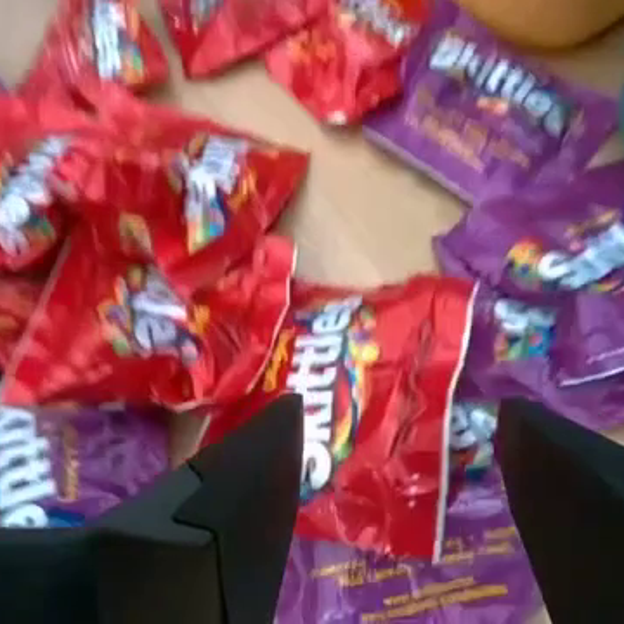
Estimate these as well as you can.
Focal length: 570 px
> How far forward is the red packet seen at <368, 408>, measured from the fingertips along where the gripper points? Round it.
approximately 0.02 m
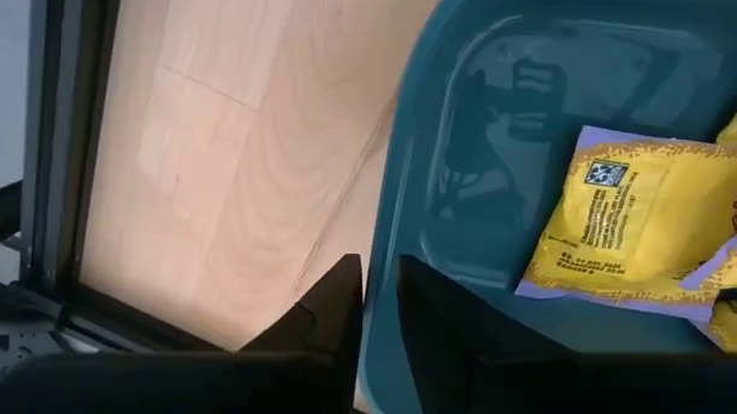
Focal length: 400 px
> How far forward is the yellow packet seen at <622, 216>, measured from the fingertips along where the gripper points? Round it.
approximately 0.04 m
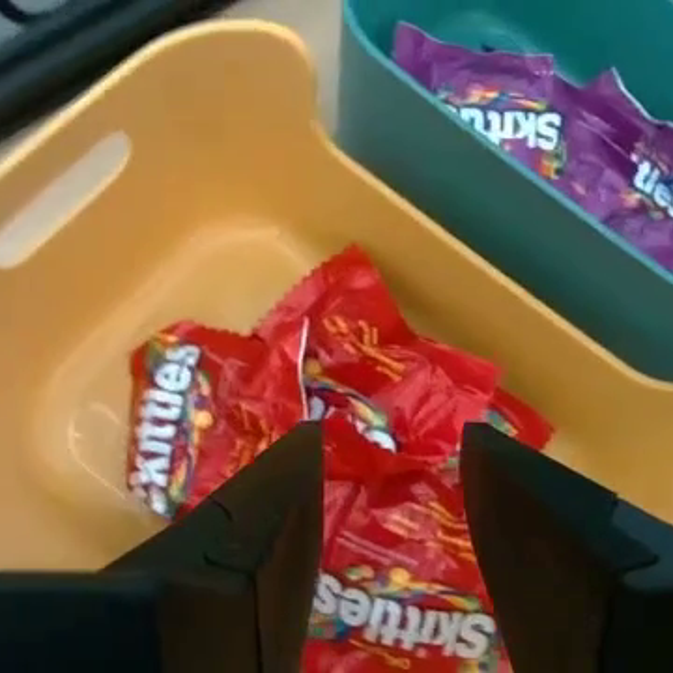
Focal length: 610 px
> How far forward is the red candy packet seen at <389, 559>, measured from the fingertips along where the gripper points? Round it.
approximately 0.05 m
